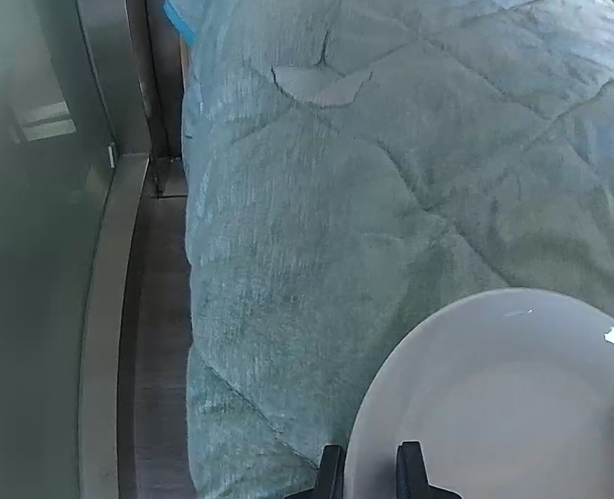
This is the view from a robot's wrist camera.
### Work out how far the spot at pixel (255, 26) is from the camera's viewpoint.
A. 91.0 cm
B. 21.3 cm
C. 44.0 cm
B. 21.3 cm

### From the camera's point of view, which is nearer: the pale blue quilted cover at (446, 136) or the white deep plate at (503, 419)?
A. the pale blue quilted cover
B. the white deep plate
B. the white deep plate

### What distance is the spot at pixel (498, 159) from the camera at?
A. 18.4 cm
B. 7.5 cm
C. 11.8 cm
A. 18.4 cm

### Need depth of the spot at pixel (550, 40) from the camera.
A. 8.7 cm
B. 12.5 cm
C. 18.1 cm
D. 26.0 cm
D. 26.0 cm

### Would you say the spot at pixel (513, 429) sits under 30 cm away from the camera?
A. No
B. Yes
B. Yes

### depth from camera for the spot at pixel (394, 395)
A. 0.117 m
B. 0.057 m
A. 0.117 m

